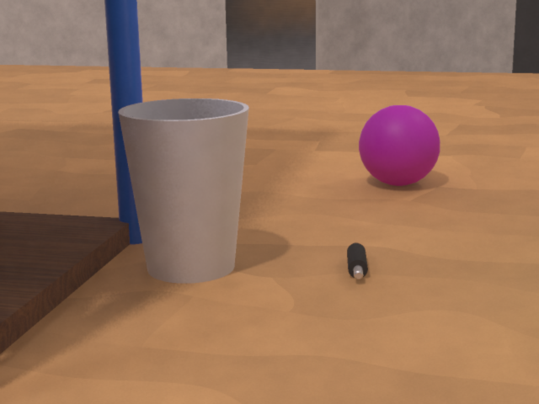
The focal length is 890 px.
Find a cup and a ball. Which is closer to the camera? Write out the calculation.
Cup: pixel (187, 183), depth ≈ 51.1 cm
Ball: pixel (399, 145), depth ≈ 70.6 cm
Comparison: 51.1 < 70.6
Closer to the camera: cup
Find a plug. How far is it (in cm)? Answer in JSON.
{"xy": [357, 261], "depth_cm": 53.5}
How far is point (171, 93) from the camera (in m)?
1.25
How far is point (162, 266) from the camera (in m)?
0.54
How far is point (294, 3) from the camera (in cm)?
219.4
